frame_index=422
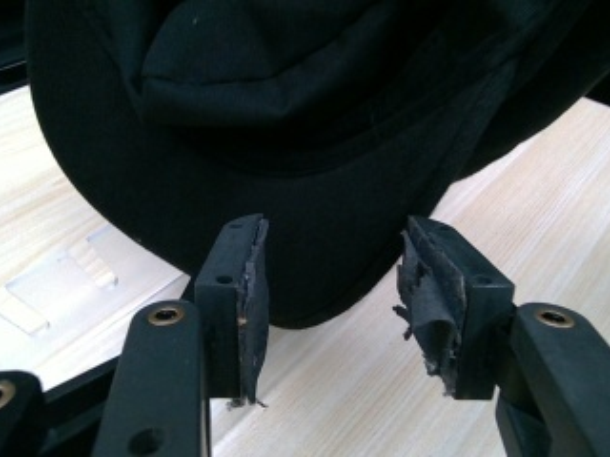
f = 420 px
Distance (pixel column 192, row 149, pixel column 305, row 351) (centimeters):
13
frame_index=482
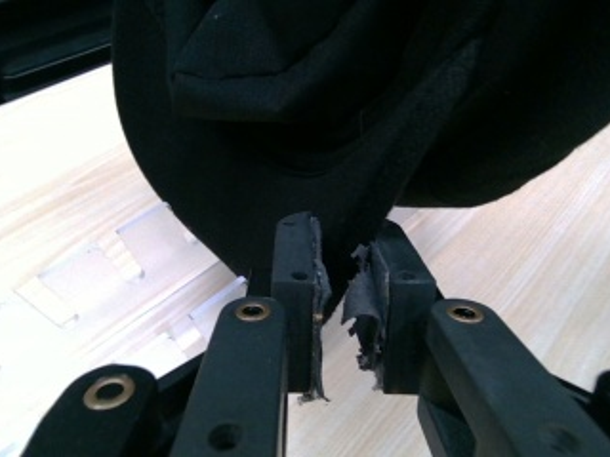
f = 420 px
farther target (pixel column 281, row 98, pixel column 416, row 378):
pixel column 281, row 98
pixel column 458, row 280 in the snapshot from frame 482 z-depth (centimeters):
27
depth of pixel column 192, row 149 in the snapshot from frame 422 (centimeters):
18
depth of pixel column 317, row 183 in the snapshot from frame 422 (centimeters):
16
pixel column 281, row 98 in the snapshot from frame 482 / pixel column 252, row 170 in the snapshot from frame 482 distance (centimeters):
4
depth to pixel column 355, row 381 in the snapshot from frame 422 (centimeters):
23
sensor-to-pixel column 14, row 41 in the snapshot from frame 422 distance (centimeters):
99
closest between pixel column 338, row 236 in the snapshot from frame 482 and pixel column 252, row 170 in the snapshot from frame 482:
pixel column 338, row 236 in the snapshot from frame 482
